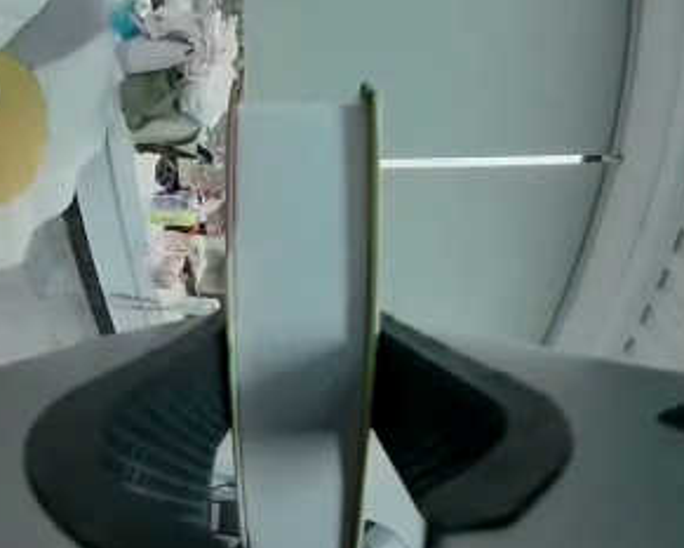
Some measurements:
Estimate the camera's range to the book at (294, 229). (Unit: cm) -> 8.6
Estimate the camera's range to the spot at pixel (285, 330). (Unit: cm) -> 9.3
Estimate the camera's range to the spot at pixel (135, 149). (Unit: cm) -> 106.7
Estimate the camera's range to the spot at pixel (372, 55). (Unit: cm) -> 114.1
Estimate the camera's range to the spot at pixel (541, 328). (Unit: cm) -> 218.2
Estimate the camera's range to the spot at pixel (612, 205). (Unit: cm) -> 169.5
